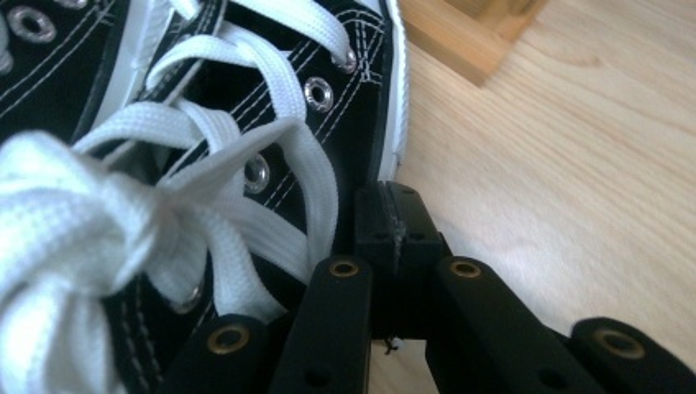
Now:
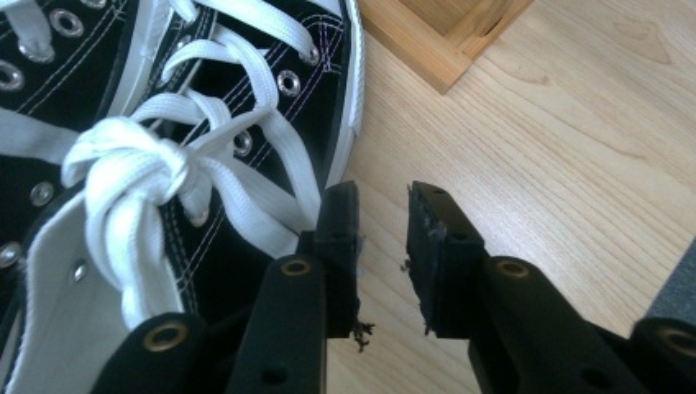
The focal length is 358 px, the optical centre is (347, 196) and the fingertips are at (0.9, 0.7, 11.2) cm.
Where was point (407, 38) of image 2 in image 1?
[437, 27]
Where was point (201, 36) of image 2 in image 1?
[202, 32]
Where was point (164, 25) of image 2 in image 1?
[162, 31]
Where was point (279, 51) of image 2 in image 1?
[307, 52]
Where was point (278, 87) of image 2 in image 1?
[305, 99]
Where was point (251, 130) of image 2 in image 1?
[269, 154]
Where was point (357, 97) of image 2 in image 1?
[401, 115]
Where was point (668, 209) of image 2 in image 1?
out of view
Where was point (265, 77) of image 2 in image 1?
[288, 85]
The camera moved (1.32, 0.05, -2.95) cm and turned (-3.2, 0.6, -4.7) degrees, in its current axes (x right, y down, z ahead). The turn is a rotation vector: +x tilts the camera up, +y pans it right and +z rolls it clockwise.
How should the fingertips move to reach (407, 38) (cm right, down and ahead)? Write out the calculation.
Match in image 1: (437, 27)
Lens distortion: small
With the camera's turn undone = (437, 27) rotated by (3.2, -0.6, 4.7) degrees = (450, 11)
Disparity in x = 450 - 407 = 43 px
Pixels from centre = 450 - 347 = 103 px
Depth = (focal length * move right - pixels from centre * move ahead) / disparity = (358 * 1.32 - 103 * (-2.95)) / 43 = (472.56 - (-303.85)) / 43 = 776.41 / 43 = 18.1 cm
Right of the camera = (x - centre x) * depth / focal length = (407 - 347) * 18.1 / 358 = 3.0 cm
Down from the camera = (y - centre y) * depth / focal length = (38 - 196) * 18.1 / 358 = -8.0 cm
Offset = (right, down, depth) - fingertips = (3.0, -8.0, 18.1) - (0.9, 0.7, 11.2) = (2.1, -8.7, 6.9) cm
Is that point where the fingertips would close? no
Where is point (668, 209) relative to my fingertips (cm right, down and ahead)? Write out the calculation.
Match in image 1: out of view, so can't triangulate
Depth by eye ≈ 18.6 cm
Right of the camera ≈ 16.9 cm
Down from the camera ≈ 0.7 cm
Offset = (right, down, depth) - fingertips = (16.9, 0.7, 18.6) - (0.9, 0.7, 11.2) = (16.0, 0.0, 7.4) cm
Is that point where the fingertips would close? no
